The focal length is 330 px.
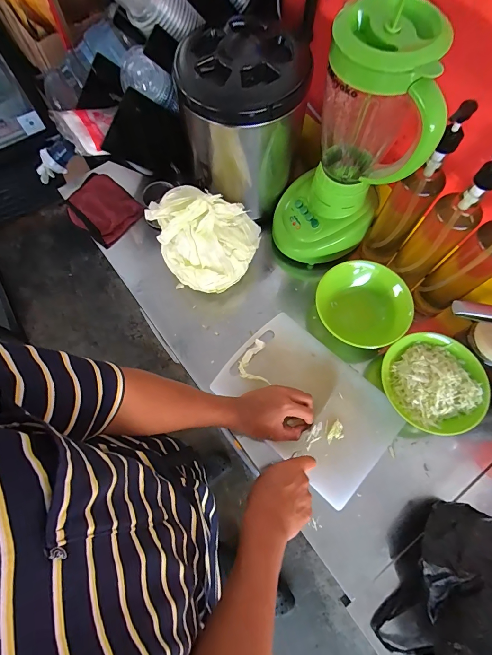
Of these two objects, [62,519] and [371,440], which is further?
[371,440]

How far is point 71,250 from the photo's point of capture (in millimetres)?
1519

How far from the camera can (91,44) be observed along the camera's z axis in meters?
0.776

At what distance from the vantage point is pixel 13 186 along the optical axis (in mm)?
1406

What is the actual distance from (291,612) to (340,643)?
0.583ft

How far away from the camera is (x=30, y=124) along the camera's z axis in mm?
1364

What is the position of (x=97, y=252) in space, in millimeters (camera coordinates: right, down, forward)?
(-701, -350, 1543)

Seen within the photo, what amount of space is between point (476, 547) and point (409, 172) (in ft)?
1.727

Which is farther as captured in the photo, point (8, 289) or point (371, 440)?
point (8, 289)

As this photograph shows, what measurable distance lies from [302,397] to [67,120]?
65.1 cm

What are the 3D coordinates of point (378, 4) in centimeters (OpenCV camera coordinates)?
(15.5, -37.9, 39.7)

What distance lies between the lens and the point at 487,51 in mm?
422

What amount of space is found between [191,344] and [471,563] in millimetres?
536

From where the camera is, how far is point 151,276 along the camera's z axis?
2.238 ft

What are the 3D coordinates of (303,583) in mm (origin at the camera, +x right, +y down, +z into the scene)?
(201, 897, 1138)

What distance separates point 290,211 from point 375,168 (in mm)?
188

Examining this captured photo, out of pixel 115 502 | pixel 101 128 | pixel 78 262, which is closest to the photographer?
pixel 115 502

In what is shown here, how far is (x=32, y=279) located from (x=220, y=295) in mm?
1297

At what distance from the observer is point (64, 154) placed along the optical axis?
89.3 cm

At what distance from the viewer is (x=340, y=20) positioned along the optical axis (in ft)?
1.362

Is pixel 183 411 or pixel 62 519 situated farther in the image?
pixel 183 411

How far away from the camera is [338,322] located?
26.39 inches

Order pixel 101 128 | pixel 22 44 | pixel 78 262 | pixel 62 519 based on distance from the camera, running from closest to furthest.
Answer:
pixel 62 519, pixel 101 128, pixel 22 44, pixel 78 262
